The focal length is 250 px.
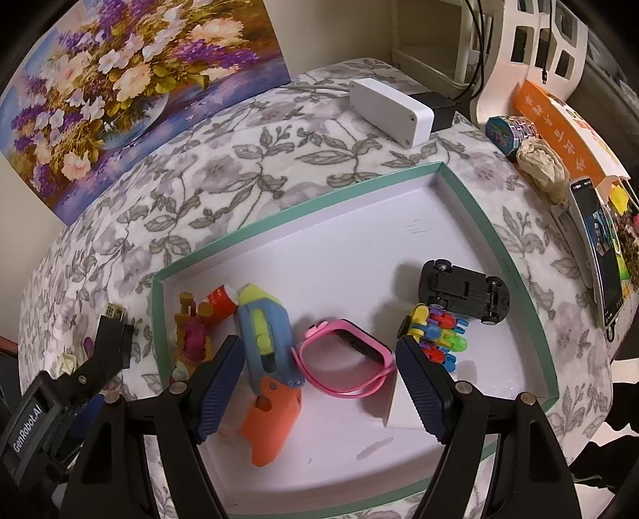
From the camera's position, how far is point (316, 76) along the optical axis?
32.9cm

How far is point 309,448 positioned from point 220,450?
0.080m

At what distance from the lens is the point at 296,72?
34.4 centimetres

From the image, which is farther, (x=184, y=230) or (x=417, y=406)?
(x=184, y=230)

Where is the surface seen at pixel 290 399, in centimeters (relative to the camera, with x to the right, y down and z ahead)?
(-1.9, 8.3, 14.8)

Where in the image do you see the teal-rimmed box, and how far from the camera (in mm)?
(495,236), 158 mm

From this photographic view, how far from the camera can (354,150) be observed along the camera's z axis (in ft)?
0.804

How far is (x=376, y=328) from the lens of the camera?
176 mm

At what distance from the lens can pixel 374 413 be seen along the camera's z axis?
0.154 meters

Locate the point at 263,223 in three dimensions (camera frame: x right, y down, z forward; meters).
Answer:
(-0.045, -0.042, 0.195)

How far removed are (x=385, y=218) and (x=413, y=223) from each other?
2.6cm

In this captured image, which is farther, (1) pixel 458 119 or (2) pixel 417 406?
(1) pixel 458 119

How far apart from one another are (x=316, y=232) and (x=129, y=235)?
0.270m

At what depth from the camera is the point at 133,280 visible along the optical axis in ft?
0.776

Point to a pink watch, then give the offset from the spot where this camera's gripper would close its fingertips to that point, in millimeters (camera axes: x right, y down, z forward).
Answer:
(343, 359), offset (17, 26, 43)

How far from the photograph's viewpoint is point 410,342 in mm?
101

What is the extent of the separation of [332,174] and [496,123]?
23.6 cm

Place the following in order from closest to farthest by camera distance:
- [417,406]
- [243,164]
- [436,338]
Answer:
1. [417,406]
2. [436,338]
3. [243,164]

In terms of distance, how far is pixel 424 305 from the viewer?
14.9 centimetres
